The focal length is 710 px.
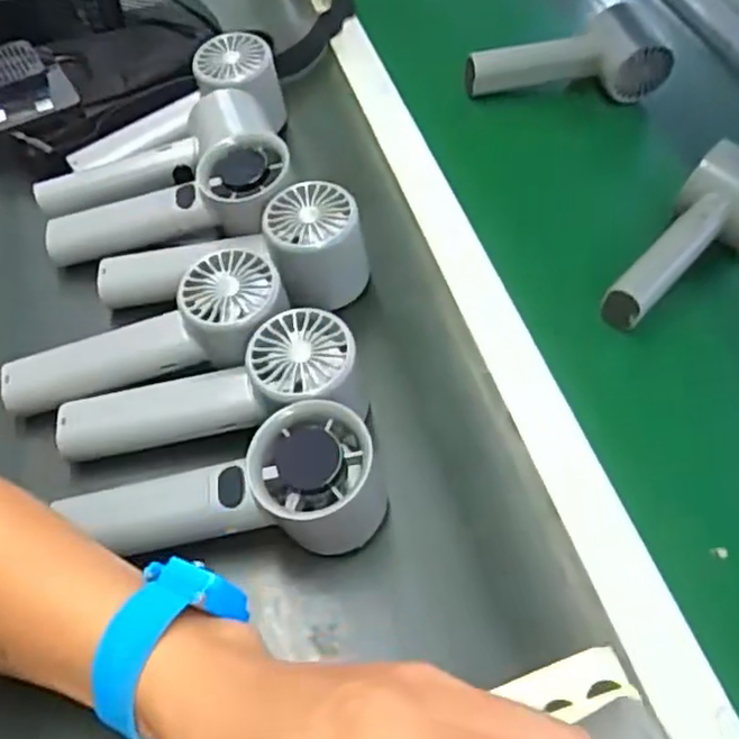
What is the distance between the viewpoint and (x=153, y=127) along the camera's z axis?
48.5 centimetres

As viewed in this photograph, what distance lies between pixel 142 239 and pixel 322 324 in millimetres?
152

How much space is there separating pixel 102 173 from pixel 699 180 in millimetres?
386

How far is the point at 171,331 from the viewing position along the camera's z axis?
38.9 centimetres

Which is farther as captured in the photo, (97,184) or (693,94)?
(693,94)

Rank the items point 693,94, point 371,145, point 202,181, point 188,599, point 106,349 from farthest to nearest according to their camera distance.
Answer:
point 693,94, point 371,145, point 202,181, point 106,349, point 188,599

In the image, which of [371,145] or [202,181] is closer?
[202,181]

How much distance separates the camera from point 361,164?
0.505 metres

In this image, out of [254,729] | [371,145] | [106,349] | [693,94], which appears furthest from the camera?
[693,94]

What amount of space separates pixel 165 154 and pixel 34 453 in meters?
0.204

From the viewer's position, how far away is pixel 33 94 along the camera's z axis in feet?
1.628

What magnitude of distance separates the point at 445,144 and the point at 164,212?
1.325 feet

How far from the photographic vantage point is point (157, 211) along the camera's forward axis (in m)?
0.437

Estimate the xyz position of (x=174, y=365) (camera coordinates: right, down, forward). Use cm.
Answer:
(-10.5, -0.2, 38.4)

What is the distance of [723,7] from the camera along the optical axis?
657 mm

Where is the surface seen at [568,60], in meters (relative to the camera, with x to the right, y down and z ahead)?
(0.156, -0.242, 0.550)

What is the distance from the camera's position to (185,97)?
19.41 inches

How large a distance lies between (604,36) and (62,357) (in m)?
0.453

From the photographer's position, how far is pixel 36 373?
38.3cm

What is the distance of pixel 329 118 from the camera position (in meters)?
0.534

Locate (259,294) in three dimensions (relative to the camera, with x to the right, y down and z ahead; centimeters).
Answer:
(-5.8, -4.0, 37.5)

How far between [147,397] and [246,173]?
0.494 feet

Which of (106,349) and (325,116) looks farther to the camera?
(325,116)
